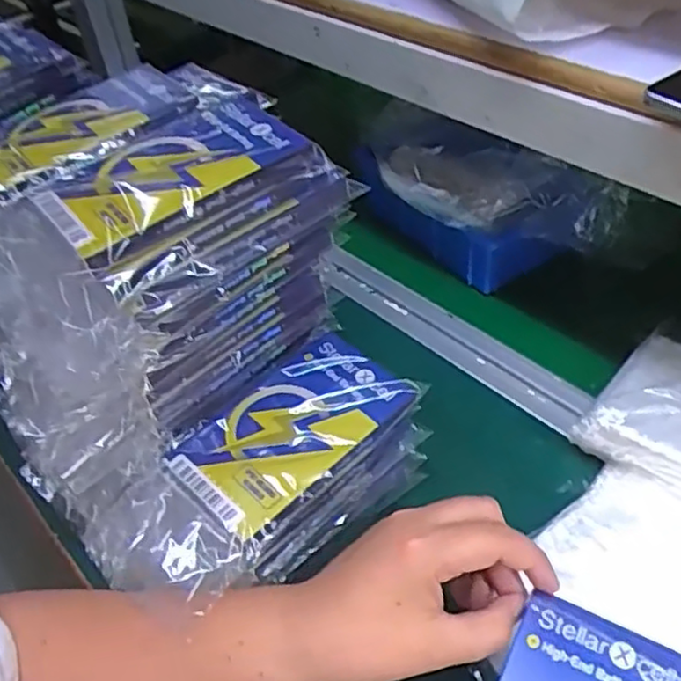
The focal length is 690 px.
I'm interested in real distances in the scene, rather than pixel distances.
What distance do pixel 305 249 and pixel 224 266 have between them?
0.06 meters

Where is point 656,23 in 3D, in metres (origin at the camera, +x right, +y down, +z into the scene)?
(0.189, -0.190, 0.414)

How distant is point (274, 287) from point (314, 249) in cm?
3.4

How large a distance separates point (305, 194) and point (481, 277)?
25.3 centimetres

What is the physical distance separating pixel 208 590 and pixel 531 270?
0.40 metres

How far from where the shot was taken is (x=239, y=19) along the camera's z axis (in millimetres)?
637

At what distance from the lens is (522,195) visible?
20.57 inches

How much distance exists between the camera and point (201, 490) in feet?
1.28

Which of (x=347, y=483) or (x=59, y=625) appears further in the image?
(x=347, y=483)

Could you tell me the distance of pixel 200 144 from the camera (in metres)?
0.38

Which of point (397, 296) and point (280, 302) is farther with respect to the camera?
point (397, 296)

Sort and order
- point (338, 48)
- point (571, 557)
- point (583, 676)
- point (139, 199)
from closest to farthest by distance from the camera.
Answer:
point (583, 676), point (139, 199), point (571, 557), point (338, 48)

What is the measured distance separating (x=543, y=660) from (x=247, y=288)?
0.25m

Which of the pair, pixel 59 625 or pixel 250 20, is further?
pixel 250 20

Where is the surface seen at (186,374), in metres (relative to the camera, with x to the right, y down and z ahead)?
(-0.089, 0.020, 0.399)

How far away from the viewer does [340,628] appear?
321mm

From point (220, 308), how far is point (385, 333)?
0.22 meters

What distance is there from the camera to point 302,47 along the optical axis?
563mm

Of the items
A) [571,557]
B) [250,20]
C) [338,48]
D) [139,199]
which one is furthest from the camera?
[250,20]

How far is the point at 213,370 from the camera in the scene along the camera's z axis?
16.43 inches

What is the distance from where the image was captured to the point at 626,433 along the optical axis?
0.44m

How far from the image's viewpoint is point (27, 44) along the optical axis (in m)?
0.60

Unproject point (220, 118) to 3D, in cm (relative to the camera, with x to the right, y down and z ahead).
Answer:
(-7.1, -13.2, 41.2)
